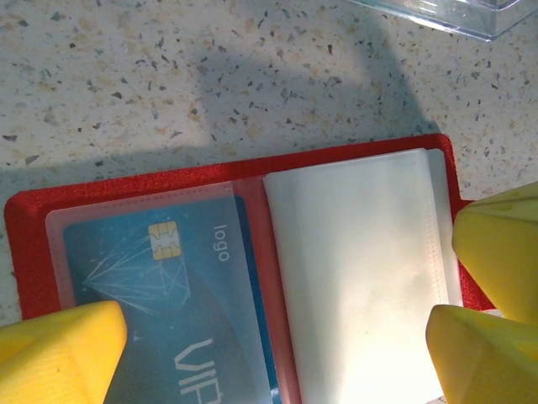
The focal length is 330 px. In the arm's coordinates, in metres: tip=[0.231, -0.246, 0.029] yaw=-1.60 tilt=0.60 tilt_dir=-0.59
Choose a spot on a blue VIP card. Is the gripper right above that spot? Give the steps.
Blue VIP card: pixel (168, 286)
Spot straight below the gripper: (257, 306)
Offset right in the picture ≈ -0.028 m
Offset up in the picture ≈ 0.008 m
Picture right, in the arm's axes = (cos(yaw), sin(yaw)) = (cos(-1.60), sin(-1.60)) = (-0.029, -1.000)
Picture up, in the arm's axes = (-sin(yaw), cos(yaw)) = (1.000, -0.029)
Move = offset right × picture right + offset up × picture up = -0.028 × (-0.029, -1.000) + 0.008 × (1.000, -0.029) = (0.009, 0.028) m
Goal = tip + move = (0.231, -0.246) + (0.009, 0.028) = (0.240, -0.218) m
Distance to move = √(0.009² + 0.028²) = 0.029 m
Lined up (within 0.02 m)? 0.029 ≥ 0.02, so no
